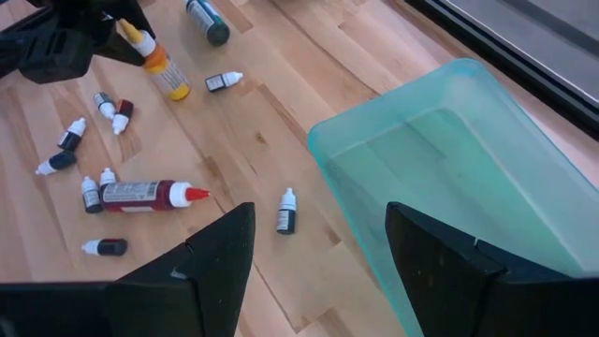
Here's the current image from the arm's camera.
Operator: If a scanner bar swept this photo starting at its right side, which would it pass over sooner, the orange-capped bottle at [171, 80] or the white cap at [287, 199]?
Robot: the white cap
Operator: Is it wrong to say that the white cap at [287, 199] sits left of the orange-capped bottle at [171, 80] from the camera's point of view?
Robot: yes
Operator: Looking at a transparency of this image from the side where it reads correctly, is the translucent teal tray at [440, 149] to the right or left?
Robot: right
